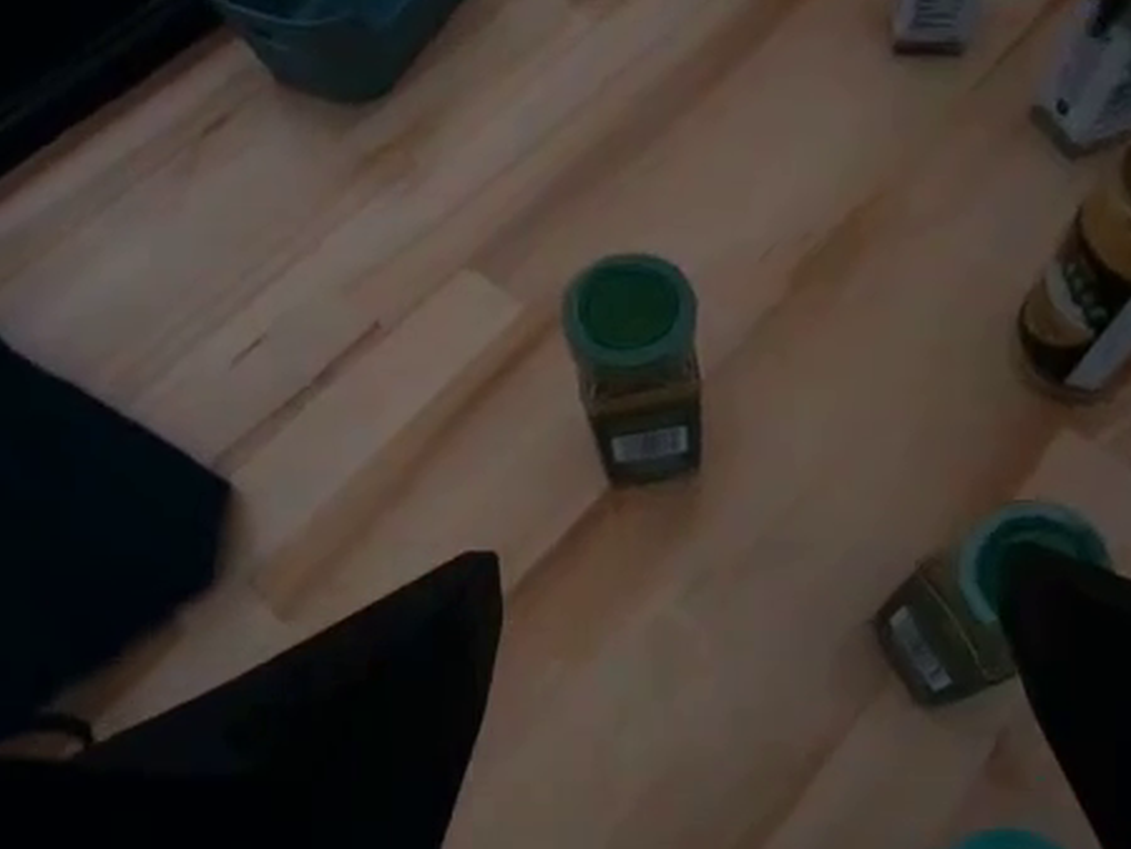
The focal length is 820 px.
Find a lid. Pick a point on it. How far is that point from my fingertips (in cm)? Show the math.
Where the fingertips would meet: at (754, 579), depth ≈ 11.0 cm
Lid: at (632, 295), depth ≈ 27.5 cm
Ahead = object depth - fingertip depth = 27.5 - 11.0 = 16.5 cm
Right of the fingertips ≈ -2.6 cm
Down from the fingertips ≈ -6.7 cm
Straight-line distance = √(ahead² + right² + down²) = √(16.5² + (-2.6)² + (-6.7)²) = 18.0 cm
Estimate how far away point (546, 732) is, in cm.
31.9
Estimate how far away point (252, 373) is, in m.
0.390
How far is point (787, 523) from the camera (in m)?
0.351
